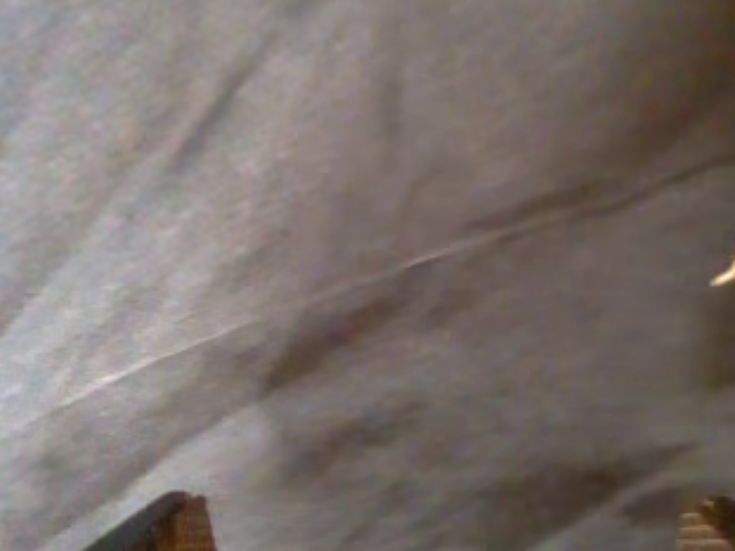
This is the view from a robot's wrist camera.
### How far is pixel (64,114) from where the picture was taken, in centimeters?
12.5

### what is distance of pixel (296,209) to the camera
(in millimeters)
118

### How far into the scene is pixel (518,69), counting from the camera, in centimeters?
9.8

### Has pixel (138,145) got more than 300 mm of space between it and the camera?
No.

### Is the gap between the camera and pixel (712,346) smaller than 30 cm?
Yes.

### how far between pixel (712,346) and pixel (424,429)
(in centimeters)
4.8

